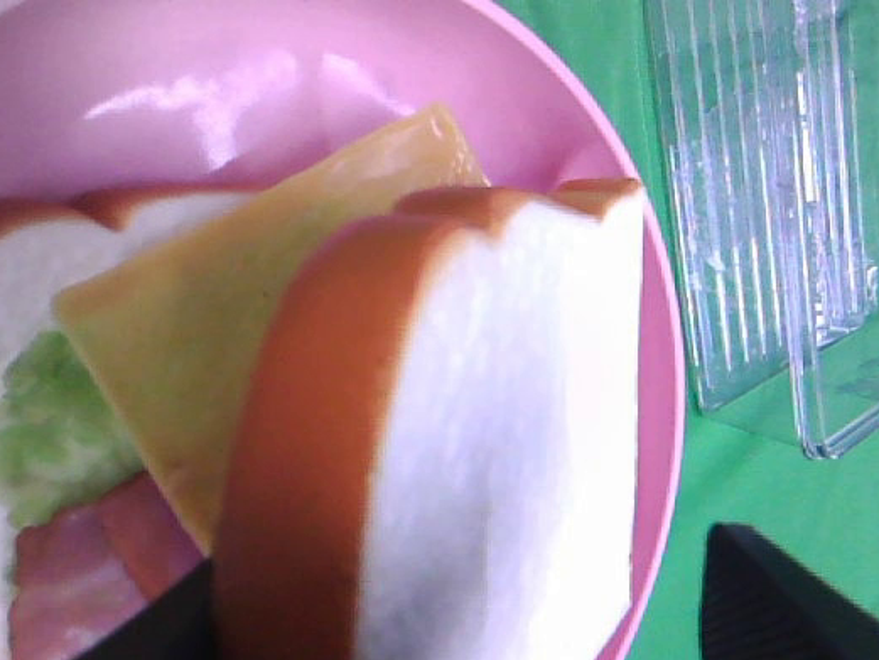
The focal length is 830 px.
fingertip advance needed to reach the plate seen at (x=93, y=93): 59 millimeters.
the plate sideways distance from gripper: 71 millimeters to the left.
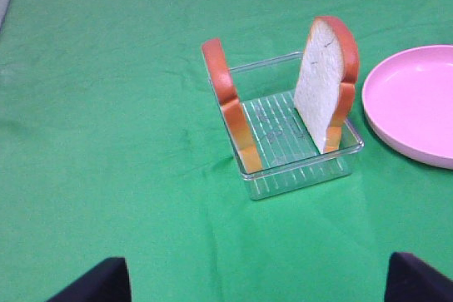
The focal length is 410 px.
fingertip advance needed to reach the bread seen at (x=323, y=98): 351 millimeters.
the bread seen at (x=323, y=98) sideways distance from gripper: 79 millimeters to the right.
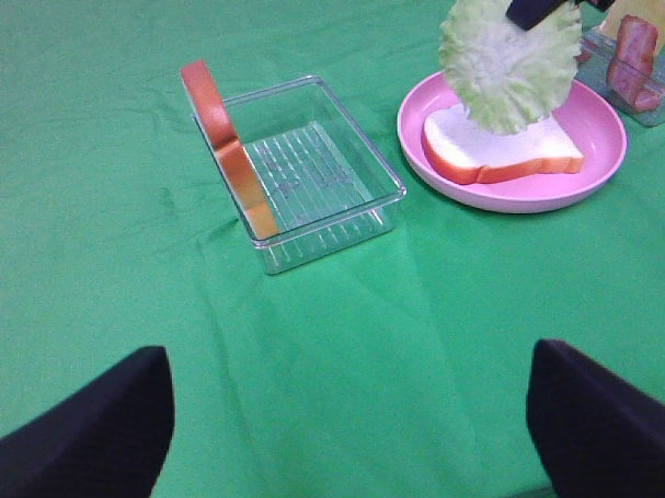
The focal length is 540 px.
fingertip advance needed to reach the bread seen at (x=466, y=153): 392 millimeters.
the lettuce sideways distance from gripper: 133 millimeters to the right.
